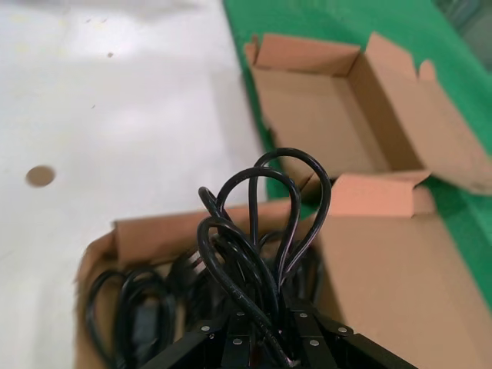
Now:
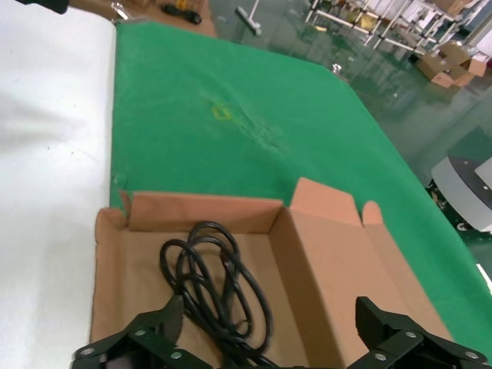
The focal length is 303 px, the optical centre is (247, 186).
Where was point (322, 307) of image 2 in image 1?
[391, 108]
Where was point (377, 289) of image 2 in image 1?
[429, 116]
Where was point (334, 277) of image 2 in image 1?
[398, 97]
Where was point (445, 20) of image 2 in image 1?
out of view
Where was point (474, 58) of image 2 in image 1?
out of view
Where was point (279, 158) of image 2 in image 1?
[349, 29]
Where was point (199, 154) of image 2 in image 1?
[289, 25]
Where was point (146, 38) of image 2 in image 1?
out of view
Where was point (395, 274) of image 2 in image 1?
[444, 112]
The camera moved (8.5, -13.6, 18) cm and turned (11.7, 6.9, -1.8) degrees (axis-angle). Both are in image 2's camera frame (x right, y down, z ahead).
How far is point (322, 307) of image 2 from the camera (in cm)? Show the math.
In image 1: (391, 108)
Lens distortion: small
With the camera's turn undone = (391, 108) rotated by (-11.7, -6.9, 1.8) degrees = (346, 177)
Parallax in y = 177 − 307 = -130 px
Pixels from centre = 177 − 186 = -9 px
Depth = (focal length × move down − pixels from centre × move ahead) ÷ parallax = (303 × (-13.6) − (-9) × 18) ÷ (-130) = (-4120.8 − (-162)) ÷ (-130) = -3958.8 ÷ (-130) = 30.5 cm
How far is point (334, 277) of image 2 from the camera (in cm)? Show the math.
In image 1: (398, 97)
Lens distortion: small
With the camera's turn undone = (398, 97) rotated by (-11.7, -6.9, 1.8) degrees = (352, 168)
Parallax in y = 168 − 277 = -109 px
Pixels from centre = 168 − 186 = -18 px
Depth = (focal length × move down − pixels from centre × move ahead) ÷ parallax = (303 × (-13.6) − (-18) × 18) ÷ (-109) = (-4120.8 − (-324)) ÷ (-109) = -3796.8 ÷ (-109) = 34.8 cm
